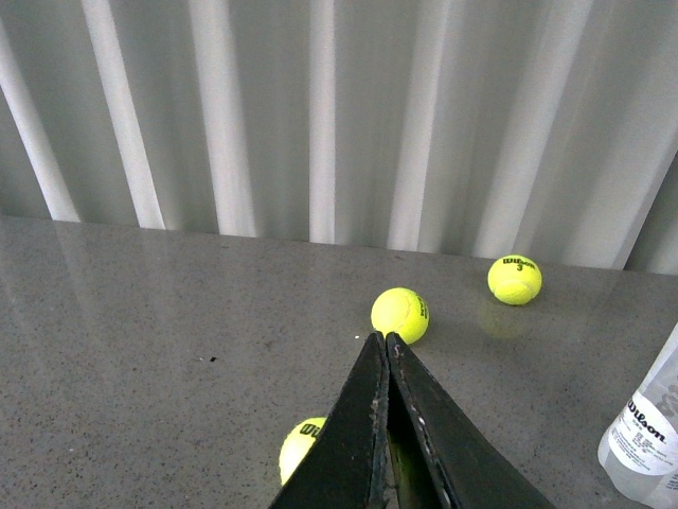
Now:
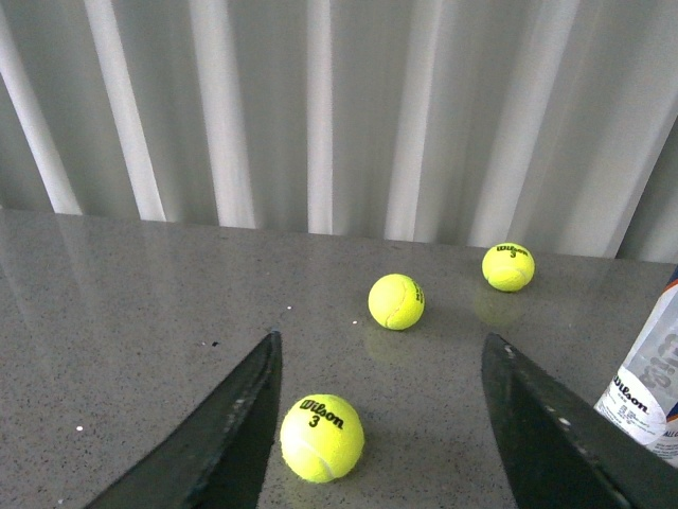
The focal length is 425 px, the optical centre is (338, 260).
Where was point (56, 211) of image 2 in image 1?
[54, 218]
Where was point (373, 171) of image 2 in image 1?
[376, 179]
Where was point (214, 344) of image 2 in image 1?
[212, 359]
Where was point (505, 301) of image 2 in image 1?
[512, 315]
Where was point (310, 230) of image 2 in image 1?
[312, 239]
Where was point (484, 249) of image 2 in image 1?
[490, 260]
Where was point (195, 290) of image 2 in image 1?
[193, 301]
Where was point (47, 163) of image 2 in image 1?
[44, 170]
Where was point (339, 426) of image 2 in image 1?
hidden
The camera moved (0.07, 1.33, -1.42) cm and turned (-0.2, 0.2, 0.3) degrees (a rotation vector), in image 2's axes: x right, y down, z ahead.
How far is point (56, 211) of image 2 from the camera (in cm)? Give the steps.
In image 1: (54, 218)
Lens distortion: small
Corrected for the turn = (54, 218) rotated by (0.2, -0.2, -0.3) degrees = (52, 218)
Parallax in y = 218 - 211 = 7 px, too small to triangulate
Depth ≈ 74.5 cm
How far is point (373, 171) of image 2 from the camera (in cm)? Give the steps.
In image 1: (376, 179)
Lens distortion: small
Corrected for the turn = (376, 179) rotated by (0.2, -0.2, -0.3) degrees = (374, 177)
Parallax in y = 177 - 171 = 6 px, too small to triangulate
Depth ≈ 67.1 cm
